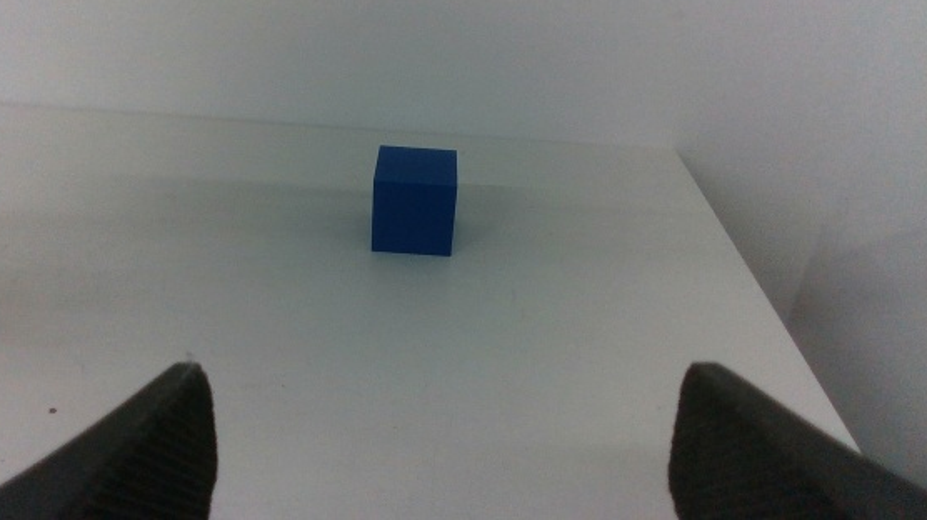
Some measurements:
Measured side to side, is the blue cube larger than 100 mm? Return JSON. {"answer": false}
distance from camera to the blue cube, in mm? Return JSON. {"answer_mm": 456}
